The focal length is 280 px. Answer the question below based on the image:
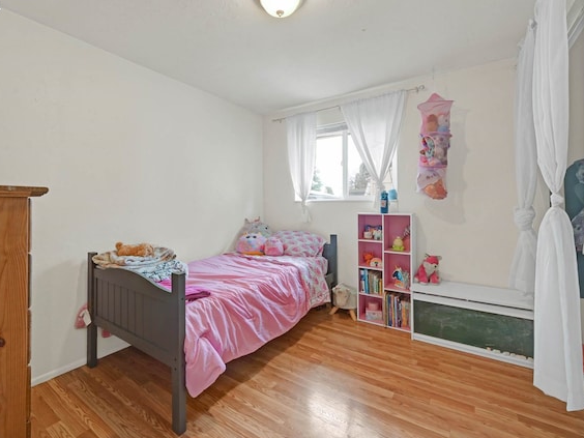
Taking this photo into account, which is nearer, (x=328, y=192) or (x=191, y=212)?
(x=191, y=212)

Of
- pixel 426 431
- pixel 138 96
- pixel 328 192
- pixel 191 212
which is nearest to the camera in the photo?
pixel 426 431

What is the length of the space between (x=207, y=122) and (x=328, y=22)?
1703 mm

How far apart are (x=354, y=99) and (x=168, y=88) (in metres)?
1.97

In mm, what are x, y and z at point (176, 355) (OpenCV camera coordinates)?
(-632, 746, 1482)

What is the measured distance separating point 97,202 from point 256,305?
151cm

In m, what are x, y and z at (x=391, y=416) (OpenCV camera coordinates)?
(0.57, 1.13, 1.59)

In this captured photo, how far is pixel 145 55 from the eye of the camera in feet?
7.52

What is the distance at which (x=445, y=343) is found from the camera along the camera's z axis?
7.82 ft

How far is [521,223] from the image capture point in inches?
84.1

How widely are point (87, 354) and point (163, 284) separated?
101 cm

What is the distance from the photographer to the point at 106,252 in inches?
85.2

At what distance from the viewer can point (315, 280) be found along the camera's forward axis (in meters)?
2.86

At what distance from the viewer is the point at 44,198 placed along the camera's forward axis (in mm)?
1848

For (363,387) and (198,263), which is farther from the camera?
(198,263)

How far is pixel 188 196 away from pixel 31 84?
1.42m

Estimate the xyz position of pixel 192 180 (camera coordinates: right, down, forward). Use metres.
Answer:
(-1.07, -0.41, 2.91)

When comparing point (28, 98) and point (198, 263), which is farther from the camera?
point (198, 263)

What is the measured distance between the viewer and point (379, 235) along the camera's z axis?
2.92 meters

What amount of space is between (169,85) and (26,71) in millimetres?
1100

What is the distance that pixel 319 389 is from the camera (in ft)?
5.99

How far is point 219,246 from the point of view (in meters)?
3.25

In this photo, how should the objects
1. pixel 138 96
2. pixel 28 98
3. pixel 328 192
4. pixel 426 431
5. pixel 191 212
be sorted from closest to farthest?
1. pixel 426 431
2. pixel 28 98
3. pixel 138 96
4. pixel 191 212
5. pixel 328 192
